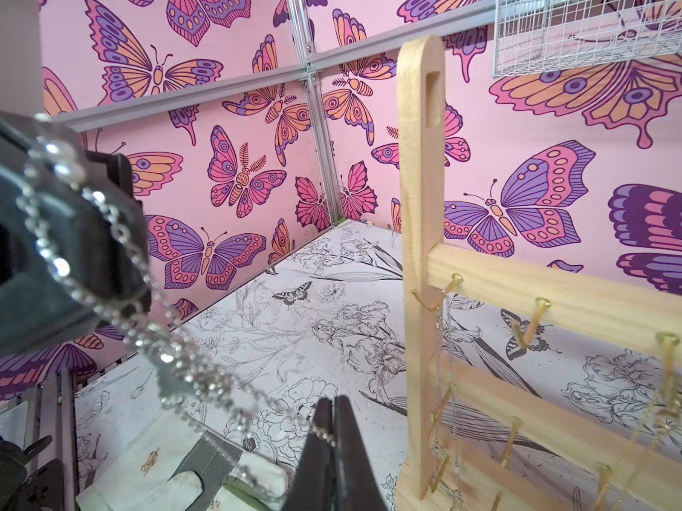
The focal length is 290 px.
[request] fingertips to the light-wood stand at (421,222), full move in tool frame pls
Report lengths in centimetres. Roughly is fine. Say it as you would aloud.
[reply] five centimetres right, three centimetres up and eight centimetres forward
